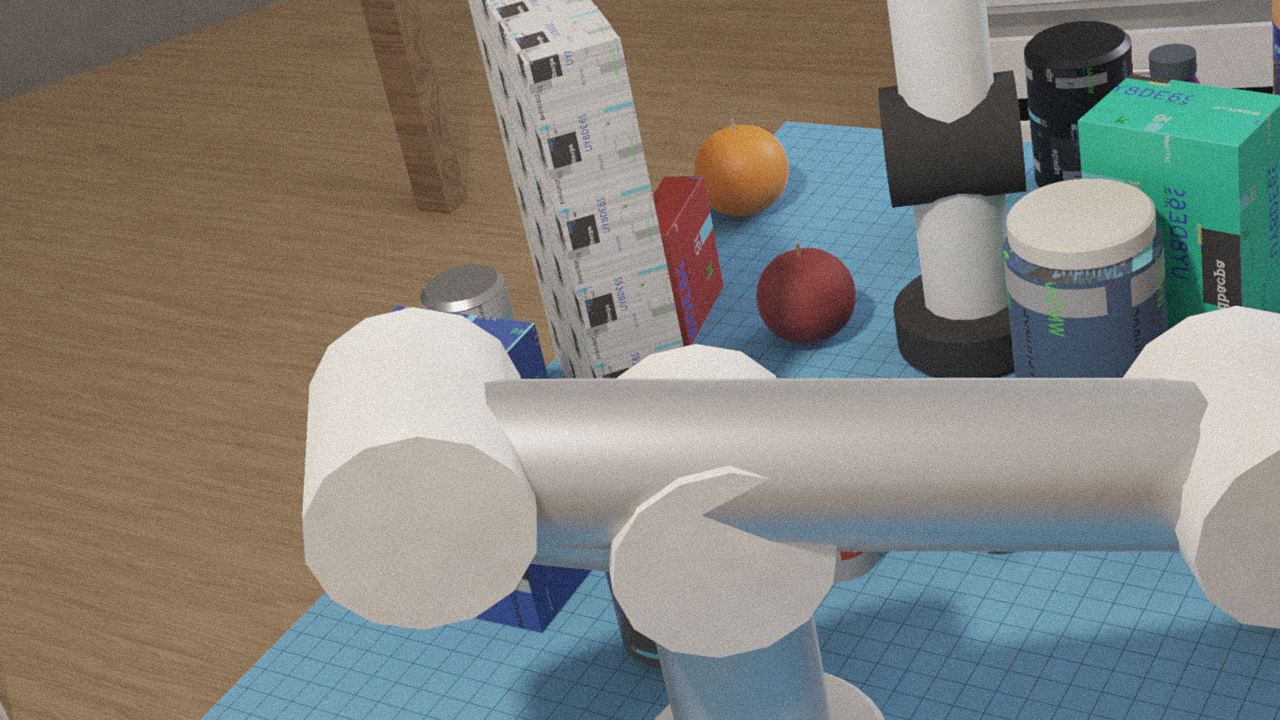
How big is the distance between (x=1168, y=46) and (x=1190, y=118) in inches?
7.39

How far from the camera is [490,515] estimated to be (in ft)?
2.606

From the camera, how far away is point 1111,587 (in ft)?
3.444

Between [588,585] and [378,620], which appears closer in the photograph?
[378,620]

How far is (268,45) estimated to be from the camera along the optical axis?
13.974 ft

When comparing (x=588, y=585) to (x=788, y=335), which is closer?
(x=588, y=585)

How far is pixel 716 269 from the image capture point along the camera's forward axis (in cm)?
137.8

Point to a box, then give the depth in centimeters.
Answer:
[579,181], 107.8 centimeters

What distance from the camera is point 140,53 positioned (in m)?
4.365

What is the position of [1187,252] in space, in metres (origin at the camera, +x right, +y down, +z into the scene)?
(0.316, -0.062, 1.128)

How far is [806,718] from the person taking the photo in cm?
90.1

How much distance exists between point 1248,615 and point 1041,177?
65.0 cm

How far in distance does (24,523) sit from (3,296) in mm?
764

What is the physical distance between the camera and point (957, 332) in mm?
1223

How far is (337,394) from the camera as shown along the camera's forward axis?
0.823 meters

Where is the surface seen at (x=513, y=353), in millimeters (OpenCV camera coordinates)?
(-68, -3, 1045)

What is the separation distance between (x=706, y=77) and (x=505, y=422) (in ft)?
9.655

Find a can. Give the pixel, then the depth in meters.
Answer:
(1069,89), 1.353 meters

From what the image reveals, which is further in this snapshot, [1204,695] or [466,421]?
[1204,695]
